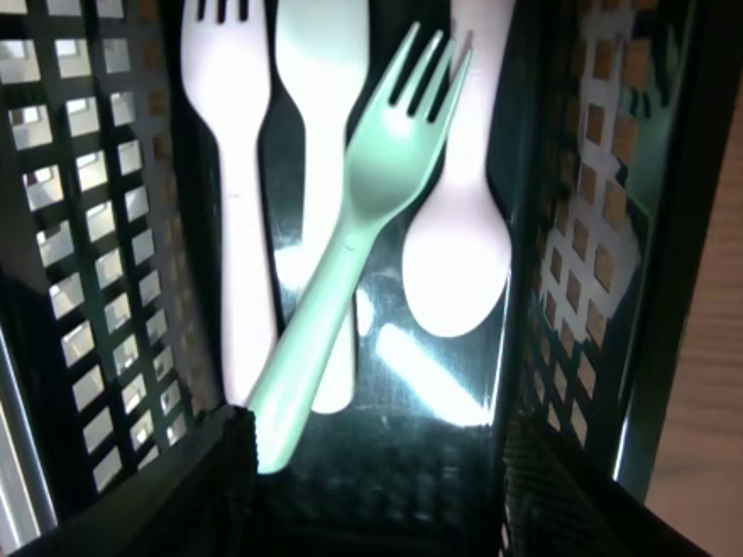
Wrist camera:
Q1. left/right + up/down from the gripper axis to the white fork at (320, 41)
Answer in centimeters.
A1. left: 1.6 centimeters, up: 6.1 centimeters

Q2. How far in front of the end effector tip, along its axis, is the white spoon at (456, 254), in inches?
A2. 3.3 inches

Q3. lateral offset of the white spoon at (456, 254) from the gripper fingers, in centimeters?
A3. right: 2.4 centimeters

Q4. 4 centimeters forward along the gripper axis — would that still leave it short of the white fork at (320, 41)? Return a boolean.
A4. true

